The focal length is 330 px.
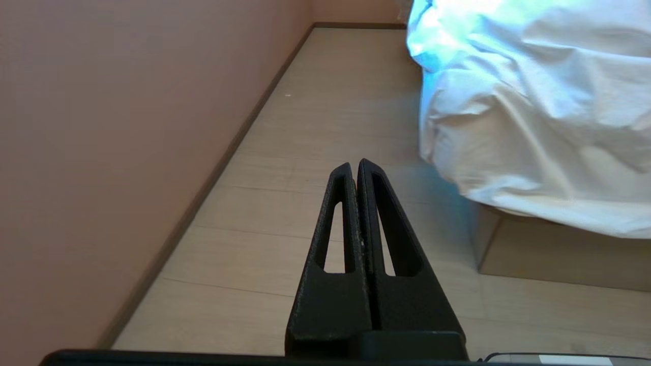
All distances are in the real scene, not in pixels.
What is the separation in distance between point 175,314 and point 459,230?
0.835 metres

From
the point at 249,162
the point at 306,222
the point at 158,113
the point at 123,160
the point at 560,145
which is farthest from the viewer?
the point at 249,162

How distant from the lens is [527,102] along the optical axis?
540 mm

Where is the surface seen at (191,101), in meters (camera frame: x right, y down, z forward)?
(-0.423, -0.270, 1.034)

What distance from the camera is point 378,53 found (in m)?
2.196

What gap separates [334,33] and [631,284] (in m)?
2.350

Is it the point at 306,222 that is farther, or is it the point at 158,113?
the point at 306,222

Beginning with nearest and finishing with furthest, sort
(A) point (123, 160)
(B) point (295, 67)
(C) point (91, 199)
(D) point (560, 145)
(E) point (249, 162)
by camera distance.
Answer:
(D) point (560, 145) < (C) point (91, 199) < (A) point (123, 160) < (E) point (249, 162) < (B) point (295, 67)

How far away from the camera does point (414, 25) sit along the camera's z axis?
40.57 inches

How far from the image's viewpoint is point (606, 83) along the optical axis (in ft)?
1.598

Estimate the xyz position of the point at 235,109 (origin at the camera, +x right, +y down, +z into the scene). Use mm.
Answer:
(-371, -319, 1354)

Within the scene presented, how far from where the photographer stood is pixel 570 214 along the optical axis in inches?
24.49

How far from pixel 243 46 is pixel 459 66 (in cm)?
105.1

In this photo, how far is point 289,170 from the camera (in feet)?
4.146

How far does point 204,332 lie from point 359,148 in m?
0.883

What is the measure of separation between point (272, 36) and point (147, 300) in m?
1.403

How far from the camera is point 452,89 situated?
1.933 ft

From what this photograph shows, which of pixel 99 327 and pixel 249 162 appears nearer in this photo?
pixel 99 327

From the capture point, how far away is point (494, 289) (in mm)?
863

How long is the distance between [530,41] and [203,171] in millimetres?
989

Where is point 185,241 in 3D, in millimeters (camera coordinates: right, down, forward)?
(-432, 165, 1012)

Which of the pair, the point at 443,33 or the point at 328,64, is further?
the point at 328,64

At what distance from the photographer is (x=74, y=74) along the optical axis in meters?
0.633
